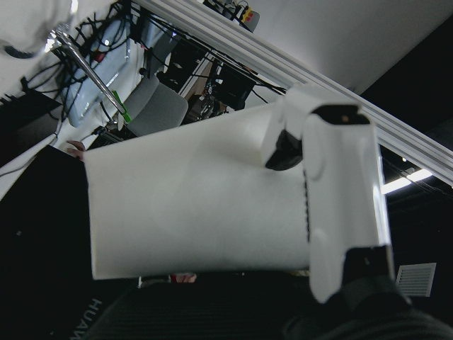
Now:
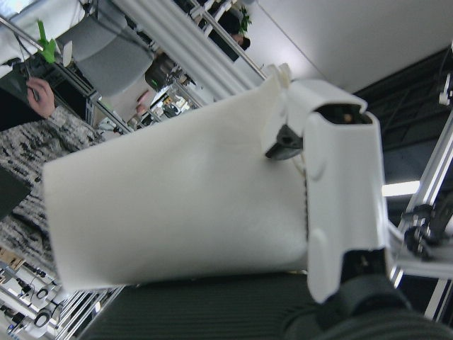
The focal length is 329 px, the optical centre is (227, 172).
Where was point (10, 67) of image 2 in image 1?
[96, 135]
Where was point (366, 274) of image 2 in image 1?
on the gripper
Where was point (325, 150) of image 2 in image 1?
moved
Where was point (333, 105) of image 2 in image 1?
on the gripper
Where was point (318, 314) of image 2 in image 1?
on the gripper
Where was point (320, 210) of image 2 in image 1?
on the gripper
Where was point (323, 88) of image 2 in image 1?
on the gripper
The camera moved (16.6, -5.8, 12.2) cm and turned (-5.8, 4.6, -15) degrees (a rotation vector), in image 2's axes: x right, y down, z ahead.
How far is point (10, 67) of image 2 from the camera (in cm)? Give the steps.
Match in image 1: (96, 135)
Lens distortion: small
Without the rotation = (96, 135) rotated by (5.8, -4.6, 15) degrees = (81, 61)
Shift in x = 81 - 10 = 71 px
Pixels from centre = 81 - 227 = -146 px
Depth = (focal length · move right - pixels from centre · move ahead) / shift = (329 · 16.6 - (-146) · 12.2) / 71 = (5461.4 - (-1781.2)) / 71 = 7242.6 / 71 = 102.0 cm
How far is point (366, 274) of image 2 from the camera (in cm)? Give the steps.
Match in image 1: it moves with the camera, so can't triangulate
Estimated depth ≈ 8.9 cm
